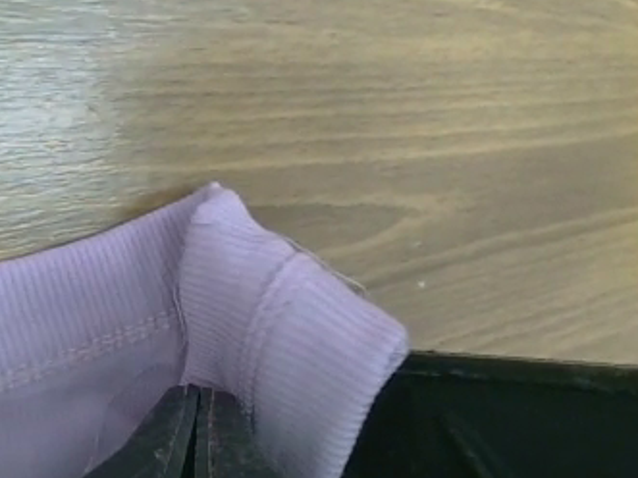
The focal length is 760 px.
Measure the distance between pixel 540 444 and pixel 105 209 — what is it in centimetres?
8.8

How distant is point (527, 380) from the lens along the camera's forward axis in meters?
0.118

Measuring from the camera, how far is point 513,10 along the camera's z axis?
8.31 inches

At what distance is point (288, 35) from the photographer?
0.545 feet

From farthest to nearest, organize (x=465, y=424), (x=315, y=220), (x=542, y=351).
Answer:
(x=542, y=351), (x=315, y=220), (x=465, y=424)

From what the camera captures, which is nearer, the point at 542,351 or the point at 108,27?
the point at 108,27

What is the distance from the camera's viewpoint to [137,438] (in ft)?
0.351

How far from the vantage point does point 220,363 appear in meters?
0.143

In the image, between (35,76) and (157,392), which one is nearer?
(35,76)

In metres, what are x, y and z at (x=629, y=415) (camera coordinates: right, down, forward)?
(0.044, 0.025, 0.110)

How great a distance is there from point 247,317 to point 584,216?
144mm

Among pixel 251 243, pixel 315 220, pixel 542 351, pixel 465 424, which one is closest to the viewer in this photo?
pixel 465 424

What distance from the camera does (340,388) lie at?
0.408ft

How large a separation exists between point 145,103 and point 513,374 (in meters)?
0.084

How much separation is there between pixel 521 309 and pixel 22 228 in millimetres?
150

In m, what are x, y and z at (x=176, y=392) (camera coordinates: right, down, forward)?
(-0.026, 0.028, 0.135)

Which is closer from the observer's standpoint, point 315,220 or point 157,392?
point 157,392

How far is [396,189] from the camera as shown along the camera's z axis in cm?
19.1

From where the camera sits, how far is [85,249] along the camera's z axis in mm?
140

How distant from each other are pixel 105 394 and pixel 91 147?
49 mm

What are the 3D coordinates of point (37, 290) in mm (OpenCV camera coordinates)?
(-52, 9, 135)

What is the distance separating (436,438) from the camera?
127 mm

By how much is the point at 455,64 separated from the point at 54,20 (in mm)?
104
